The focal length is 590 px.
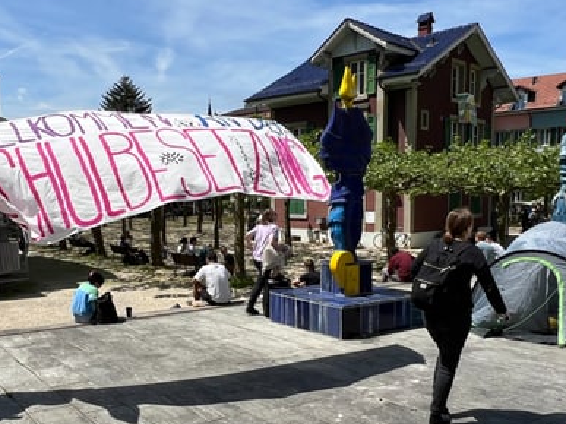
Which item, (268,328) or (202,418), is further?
(268,328)

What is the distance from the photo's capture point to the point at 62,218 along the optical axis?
16.8 feet

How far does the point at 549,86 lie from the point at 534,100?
5.61 ft

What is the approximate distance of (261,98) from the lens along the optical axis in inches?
1225

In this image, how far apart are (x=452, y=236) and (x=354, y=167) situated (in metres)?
4.46

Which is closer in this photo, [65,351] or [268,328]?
[65,351]

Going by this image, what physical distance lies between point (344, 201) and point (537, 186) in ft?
31.7

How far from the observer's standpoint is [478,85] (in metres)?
31.1

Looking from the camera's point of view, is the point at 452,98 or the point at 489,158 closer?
the point at 489,158

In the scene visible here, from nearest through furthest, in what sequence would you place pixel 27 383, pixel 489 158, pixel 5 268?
1. pixel 27 383
2. pixel 5 268
3. pixel 489 158

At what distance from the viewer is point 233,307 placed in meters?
11.1

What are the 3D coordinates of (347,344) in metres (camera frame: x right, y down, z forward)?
(0.90, 1.87, 8.26)

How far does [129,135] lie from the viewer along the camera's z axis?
19.9 feet

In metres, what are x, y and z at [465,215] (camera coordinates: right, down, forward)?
(1.60, 0.04, 5.29)

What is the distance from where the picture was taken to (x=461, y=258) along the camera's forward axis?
16.5 feet

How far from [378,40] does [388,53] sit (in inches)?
35.2

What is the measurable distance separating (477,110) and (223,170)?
27.2 metres

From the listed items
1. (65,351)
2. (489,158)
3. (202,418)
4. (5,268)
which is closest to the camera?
(202,418)

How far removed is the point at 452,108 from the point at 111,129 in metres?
25.0

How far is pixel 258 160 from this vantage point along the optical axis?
6751 mm

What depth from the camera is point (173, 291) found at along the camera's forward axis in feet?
47.6

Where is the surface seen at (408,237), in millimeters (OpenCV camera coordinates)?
(5494, 1154, 26183)

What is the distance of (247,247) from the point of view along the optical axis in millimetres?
23650
